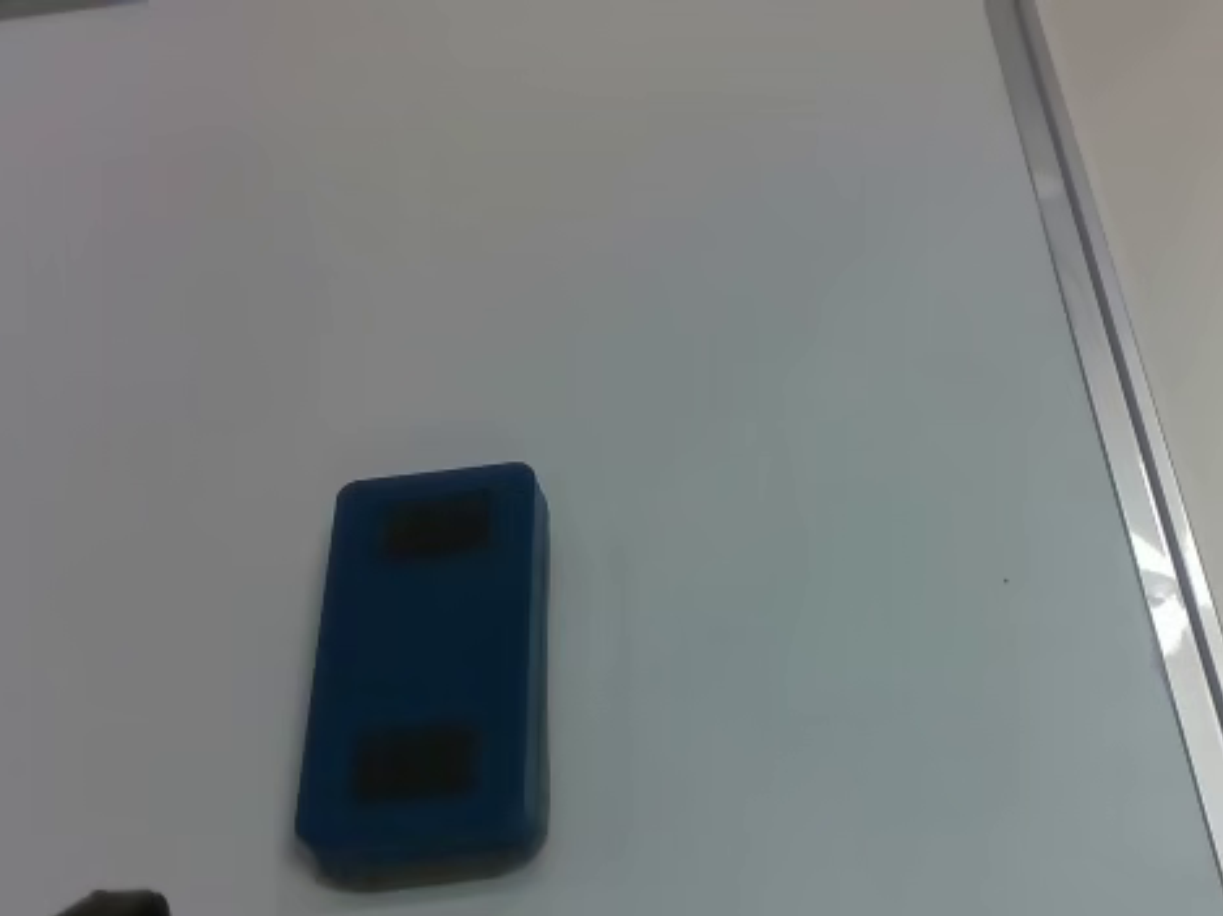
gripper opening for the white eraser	not found
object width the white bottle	no white bottle in view
